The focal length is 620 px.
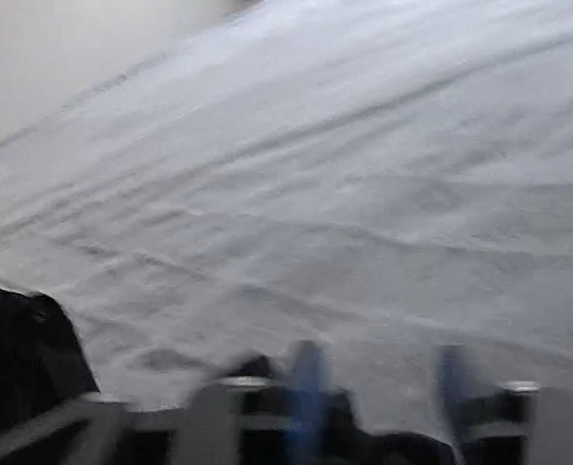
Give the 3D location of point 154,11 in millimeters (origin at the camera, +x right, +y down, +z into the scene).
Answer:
(-483, -770, 2069)

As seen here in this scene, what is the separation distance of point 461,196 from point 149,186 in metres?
0.319

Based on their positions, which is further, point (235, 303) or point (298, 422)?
point (235, 303)

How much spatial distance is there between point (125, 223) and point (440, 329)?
0.325 metres

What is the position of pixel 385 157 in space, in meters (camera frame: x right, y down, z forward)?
(0.069, -0.053, 0.430)

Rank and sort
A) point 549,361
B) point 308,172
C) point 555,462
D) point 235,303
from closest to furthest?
point 555,462, point 549,361, point 235,303, point 308,172

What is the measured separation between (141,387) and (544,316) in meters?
0.191

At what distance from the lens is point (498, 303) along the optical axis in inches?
9.83

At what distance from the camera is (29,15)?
1.782 meters

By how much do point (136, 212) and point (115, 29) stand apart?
1.671 meters

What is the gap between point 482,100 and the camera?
459 millimetres

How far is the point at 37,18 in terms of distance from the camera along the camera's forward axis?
1798 millimetres

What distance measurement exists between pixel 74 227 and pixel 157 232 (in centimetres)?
13.0

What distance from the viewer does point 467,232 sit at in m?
0.306

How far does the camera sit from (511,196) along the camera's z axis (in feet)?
1.051

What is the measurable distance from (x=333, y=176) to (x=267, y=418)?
1.144 feet

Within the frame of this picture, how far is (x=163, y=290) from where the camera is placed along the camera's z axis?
0.376 m

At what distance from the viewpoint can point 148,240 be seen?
17.96 inches

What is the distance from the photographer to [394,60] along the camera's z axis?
0.651 metres

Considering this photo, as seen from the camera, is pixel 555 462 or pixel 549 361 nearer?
pixel 555 462

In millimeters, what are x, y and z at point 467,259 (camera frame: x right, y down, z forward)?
(85, 13, 287)

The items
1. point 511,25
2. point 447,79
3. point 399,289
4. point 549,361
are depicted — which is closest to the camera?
point 549,361

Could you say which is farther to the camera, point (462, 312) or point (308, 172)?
point (308, 172)
